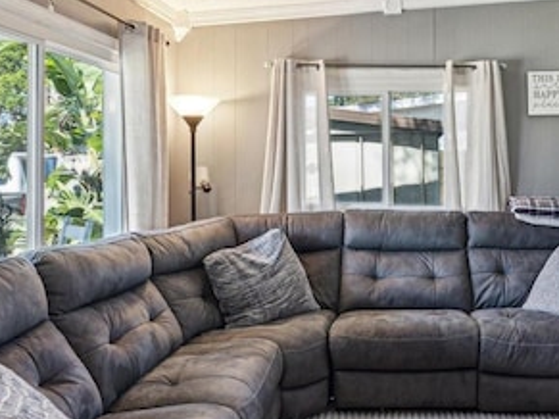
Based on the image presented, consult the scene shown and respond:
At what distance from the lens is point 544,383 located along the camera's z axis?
2737 mm

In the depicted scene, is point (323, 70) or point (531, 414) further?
point (323, 70)

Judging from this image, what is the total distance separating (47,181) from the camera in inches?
121

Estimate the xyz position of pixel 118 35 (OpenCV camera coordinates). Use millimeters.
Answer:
(-931, -1070, 3511)

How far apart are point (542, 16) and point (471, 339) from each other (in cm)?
233

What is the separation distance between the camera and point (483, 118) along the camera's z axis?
11.8 ft

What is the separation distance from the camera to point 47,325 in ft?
7.39

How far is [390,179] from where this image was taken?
13.1 ft

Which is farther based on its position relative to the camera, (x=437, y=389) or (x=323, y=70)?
(x=323, y=70)

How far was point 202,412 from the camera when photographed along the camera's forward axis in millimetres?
2114

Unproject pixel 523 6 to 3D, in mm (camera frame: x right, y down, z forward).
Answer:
(1752, -1461, 3537)

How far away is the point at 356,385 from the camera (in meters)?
3.02

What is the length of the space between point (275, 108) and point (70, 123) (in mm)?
1315

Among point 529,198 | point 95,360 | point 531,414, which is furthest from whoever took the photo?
point 529,198

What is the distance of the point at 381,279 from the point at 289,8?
2079 millimetres

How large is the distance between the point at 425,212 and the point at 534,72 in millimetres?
1290

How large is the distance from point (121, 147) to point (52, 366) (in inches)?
66.9

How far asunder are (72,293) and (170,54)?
2.41 m

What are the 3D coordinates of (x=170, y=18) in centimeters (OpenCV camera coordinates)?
(-76, -142, 415)

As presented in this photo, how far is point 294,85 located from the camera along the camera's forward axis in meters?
3.97

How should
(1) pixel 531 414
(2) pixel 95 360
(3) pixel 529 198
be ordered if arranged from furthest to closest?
(3) pixel 529 198 > (1) pixel 531 414 > (2) pixel 95 360

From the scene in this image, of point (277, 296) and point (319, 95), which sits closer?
point (277, 296)

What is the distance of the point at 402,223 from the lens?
360cm
